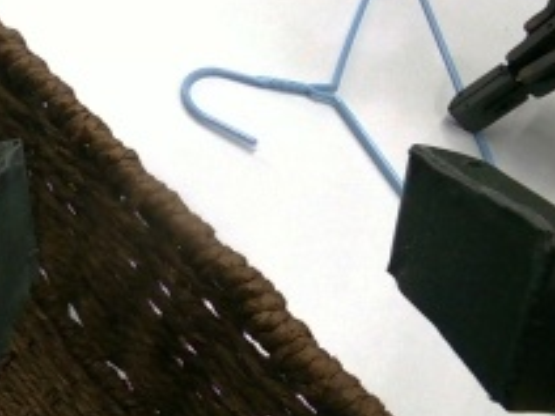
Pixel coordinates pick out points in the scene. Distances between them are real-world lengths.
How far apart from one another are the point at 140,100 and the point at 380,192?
146 millimetres

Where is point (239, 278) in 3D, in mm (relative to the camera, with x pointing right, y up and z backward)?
(-9, -16, -126)

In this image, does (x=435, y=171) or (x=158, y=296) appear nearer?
(x=435, y=171)

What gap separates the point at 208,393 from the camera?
0.160 metres

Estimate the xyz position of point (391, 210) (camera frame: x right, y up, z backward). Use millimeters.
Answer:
(61, -2, -331)

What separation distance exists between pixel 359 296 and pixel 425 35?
24.5cm

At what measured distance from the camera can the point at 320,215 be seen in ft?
1.021

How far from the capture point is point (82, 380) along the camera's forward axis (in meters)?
0.209

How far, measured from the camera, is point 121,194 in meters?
0.139

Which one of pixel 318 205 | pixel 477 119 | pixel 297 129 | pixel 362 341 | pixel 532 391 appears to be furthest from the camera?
pixel 477 119

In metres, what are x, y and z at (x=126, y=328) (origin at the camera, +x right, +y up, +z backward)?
(-0.049, -0.039, -0.178)

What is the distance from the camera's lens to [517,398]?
3.58 inches

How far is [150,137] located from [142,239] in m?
0.169

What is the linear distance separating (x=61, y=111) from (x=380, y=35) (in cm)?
33.3

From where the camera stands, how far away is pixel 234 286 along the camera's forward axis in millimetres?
126

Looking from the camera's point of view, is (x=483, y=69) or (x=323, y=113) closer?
(x=323, y=113)

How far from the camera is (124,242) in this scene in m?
0.149

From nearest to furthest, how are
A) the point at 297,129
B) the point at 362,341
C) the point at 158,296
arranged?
the point at 158,296 → the point at 362,341 → the point at 297,129

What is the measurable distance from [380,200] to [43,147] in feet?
0.716

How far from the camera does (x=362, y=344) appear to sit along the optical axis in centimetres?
27.3

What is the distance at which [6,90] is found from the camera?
15.2 centimetres

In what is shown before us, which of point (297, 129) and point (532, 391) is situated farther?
point (297, 129)

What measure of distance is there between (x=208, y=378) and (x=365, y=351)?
13.1 centimetres
